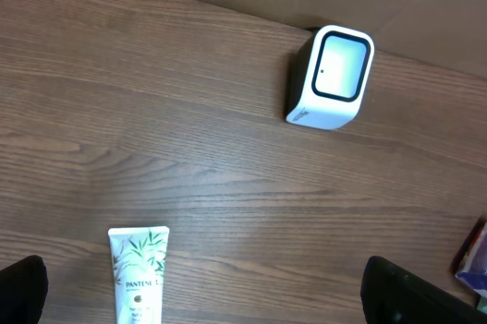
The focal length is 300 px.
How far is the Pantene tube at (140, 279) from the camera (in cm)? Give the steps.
Real size ≈ 6.0 cm
Edges: (115, 279), (163, 279)
Apparent size = 163 - 115 = 48 px
Distance = focal length · real size / apparent size = 300 · 6.0 / 48 = 37.5 cm
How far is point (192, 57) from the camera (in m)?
0.445
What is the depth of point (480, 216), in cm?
50.4
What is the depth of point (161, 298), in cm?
38.1
